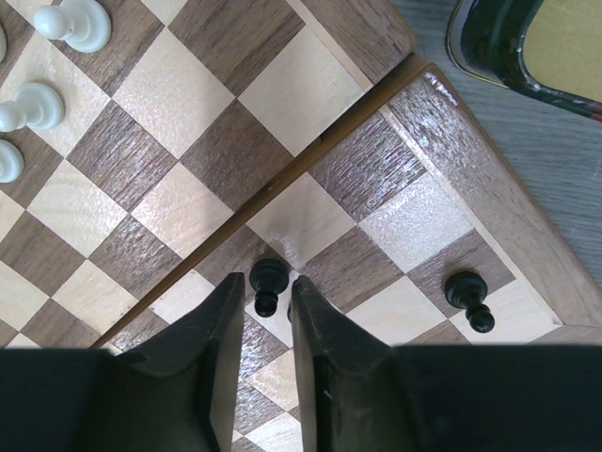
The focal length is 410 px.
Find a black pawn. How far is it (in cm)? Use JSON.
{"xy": [465, 286], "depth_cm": 15.2}
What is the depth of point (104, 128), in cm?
14.1
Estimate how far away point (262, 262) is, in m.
0.159
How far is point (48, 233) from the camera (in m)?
0.163
